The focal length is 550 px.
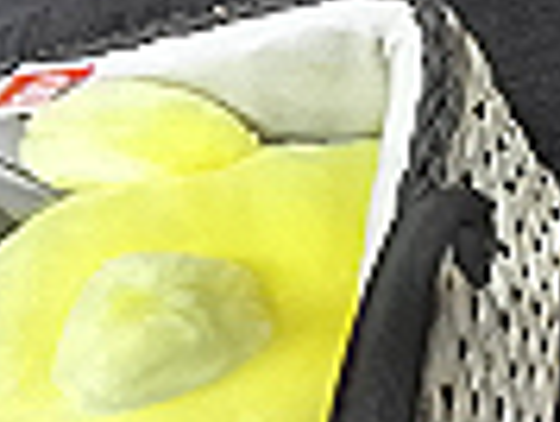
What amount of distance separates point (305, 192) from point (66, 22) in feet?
1.942

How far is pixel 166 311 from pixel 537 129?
0.801 feet

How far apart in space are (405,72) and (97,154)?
139 millimetres

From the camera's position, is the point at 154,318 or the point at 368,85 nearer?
the point at 154,318

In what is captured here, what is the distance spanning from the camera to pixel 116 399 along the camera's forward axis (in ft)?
0.541

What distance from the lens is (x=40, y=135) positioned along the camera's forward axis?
0.261 metres

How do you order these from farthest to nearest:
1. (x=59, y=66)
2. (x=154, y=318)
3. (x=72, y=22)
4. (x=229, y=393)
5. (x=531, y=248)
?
(x=72, y=22), (x=59, y=66), (x=531, y=248), (x=229, y=393), (x=154, y=318)

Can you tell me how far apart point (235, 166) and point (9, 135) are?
0.191 m

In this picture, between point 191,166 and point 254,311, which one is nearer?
point 254,311

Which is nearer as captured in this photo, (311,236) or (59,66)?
(311,236)

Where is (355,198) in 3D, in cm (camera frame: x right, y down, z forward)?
(3.0, -0.5, 21.2)

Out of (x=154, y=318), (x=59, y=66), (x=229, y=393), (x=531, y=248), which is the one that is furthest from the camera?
(x=59, y=66)

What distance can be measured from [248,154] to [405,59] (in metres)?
0.094

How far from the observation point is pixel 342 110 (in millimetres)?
227

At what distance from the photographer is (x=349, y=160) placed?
22.3 centimetres

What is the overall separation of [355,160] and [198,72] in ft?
0.251

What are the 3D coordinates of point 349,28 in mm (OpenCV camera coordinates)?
(24, -63, 189)

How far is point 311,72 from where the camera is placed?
21.6 centimetres

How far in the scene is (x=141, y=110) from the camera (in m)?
0.241

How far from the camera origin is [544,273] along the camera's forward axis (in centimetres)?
23.8

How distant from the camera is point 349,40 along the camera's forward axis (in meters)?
0.194

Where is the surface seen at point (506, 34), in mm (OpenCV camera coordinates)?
(145, -113, 335)

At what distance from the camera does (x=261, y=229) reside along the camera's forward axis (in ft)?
0.675
